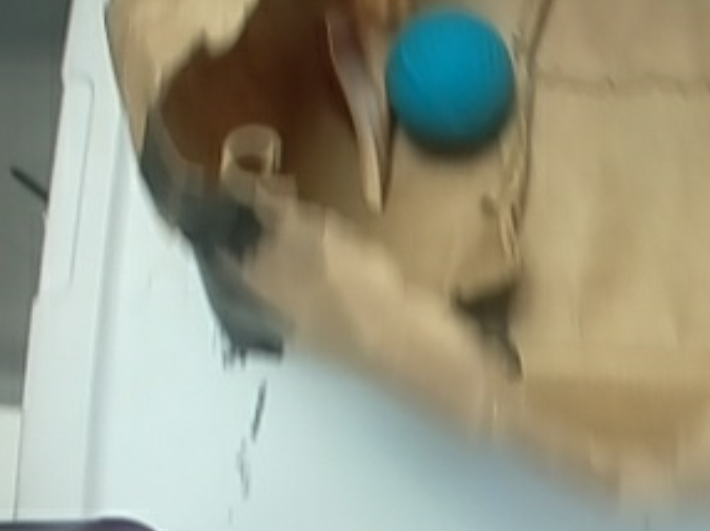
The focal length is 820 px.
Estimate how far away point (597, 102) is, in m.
0.27
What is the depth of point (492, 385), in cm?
16.1
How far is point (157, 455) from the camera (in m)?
0.29
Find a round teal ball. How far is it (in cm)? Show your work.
Pixel: (448, 73)
Edges: (451, 11), (451, 150)
Size in pixels = 150 - 11 = 139 px
Actual size ≈ 4.2 cm
Distance from the camera = focal length * actual size / size in pixels = 820 * 4.2 / 139 = 24.8 cm
